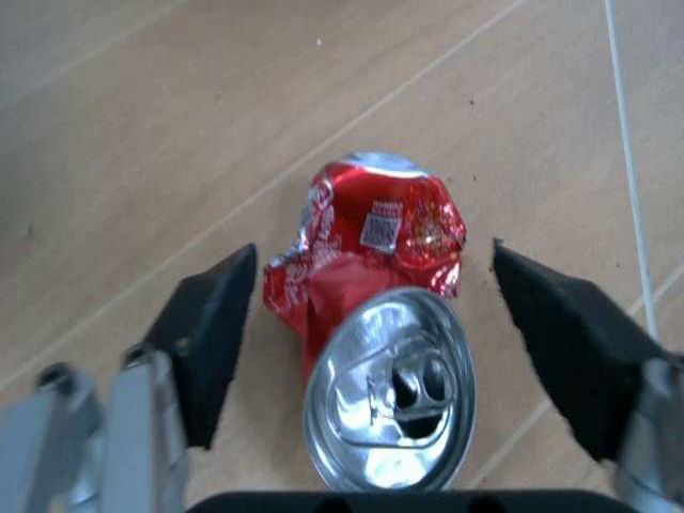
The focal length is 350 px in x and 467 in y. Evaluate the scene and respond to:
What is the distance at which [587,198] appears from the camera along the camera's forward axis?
0.565ft

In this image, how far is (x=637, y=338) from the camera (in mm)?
80

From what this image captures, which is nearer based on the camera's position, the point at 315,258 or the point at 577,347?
the point at 577,347

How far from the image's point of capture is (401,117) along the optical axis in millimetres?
200

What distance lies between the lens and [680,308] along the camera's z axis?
5.73 inches

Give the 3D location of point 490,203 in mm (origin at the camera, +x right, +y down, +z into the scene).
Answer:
(78, -21, 179)

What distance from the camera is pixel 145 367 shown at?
0.075 metres

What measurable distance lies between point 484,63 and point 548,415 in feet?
0.481

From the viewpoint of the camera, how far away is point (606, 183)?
17.4cm

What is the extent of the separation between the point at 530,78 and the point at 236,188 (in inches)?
6.97

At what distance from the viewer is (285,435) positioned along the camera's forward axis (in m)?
0.149

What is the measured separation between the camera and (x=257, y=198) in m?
0.203

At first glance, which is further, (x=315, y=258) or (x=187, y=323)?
(x=315, y=258)

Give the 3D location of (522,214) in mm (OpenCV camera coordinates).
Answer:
(93, -17, 174)

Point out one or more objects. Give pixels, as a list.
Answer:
- crushed red can (369, 266)

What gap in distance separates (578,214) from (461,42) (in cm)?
9.8

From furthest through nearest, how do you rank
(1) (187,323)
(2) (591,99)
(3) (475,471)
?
(2) (591,99) > (3) (475,471) > (1) (187,323)

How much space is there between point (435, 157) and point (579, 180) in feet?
0.240
